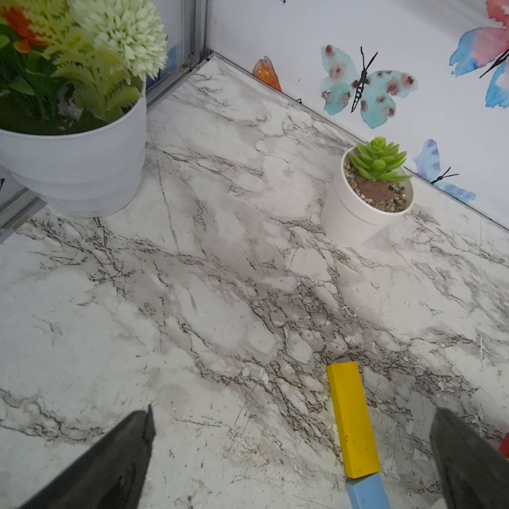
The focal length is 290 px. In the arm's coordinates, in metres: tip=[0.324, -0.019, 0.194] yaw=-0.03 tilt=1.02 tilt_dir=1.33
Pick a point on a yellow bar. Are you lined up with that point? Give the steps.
Yellow bar: pixel (359, 451)
Going straight down, the gripper lands at: (217, 428)
Error right in the picture: about 0.128 m
Error up in the picture: about -0.017 m
Picture right, in the arm's axes = (cos(yaw), sin(yaw)) = (cos(-0.03), sin(-0.03)) = (1.000, -0.030)
Picture up, in the arm's axes = (-sin(yaw), cos(yaw)) = (0.030, 1.000)
Move = error right * picture right + error up * picture up = 0.128 * (1.000, -0.030) + (-0.017) * (0.030, 1.000) = (0.127, -0.021) m
Target = tip + move = (0.324, -0.019) + (0.127, -0.021) = (0.451, -0.040) m
Distance to move = sqrt(0.127^2 + (-0.021)^2) = 0.129 m
Lined up (within 0.02 m)? 0.129 >= 0.02, so no
